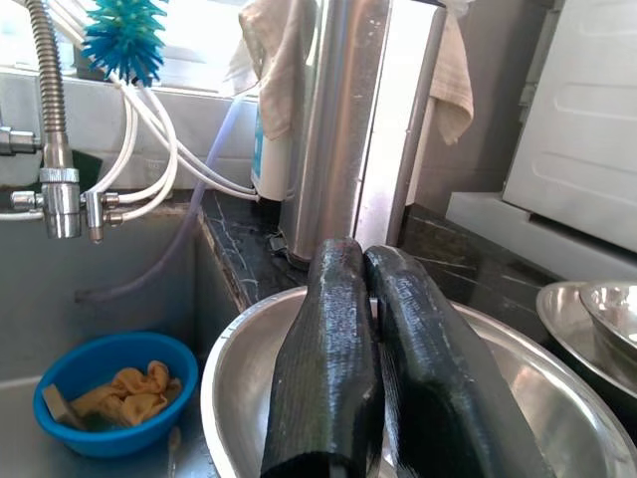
**Question:** How far does the spot at (222, 101) lie from the point of view of this shot, in centimeters?
**Answer:** Around 48.9 centimetres

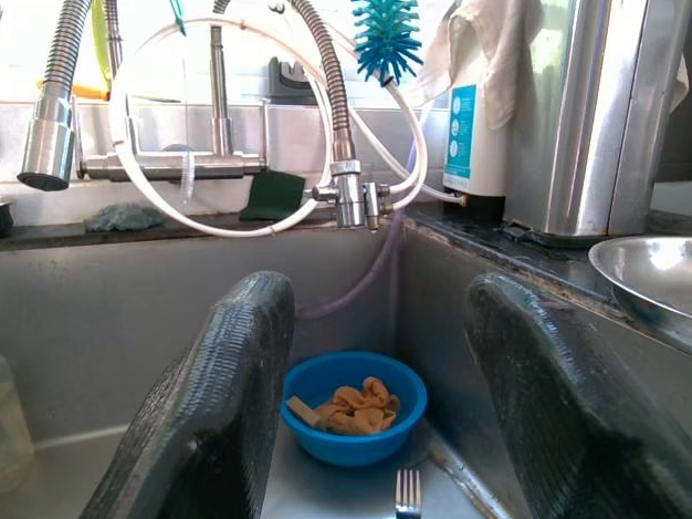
**Question:** How far does the spot at (526, 327) lie from the point of view of this shot, in centimeters?
**Answer:** Around 7.4 centimetres

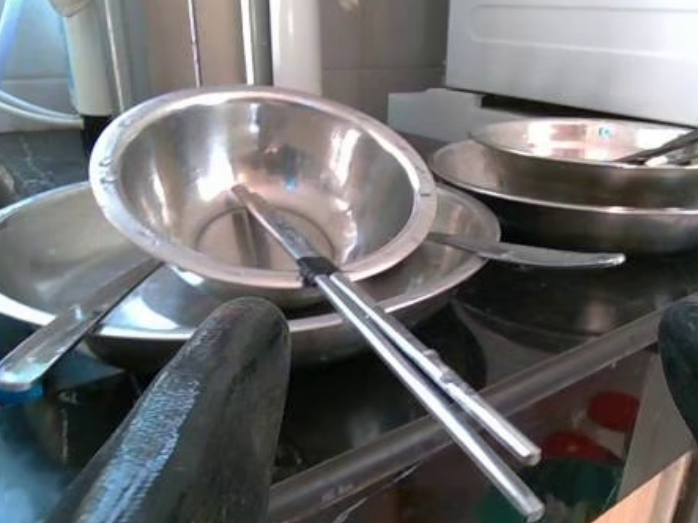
**Question:** How far does the spot at (219, 334) lie from the point of view of this shot, in centimeters?
**Answer:** Around 8.4 centimetres

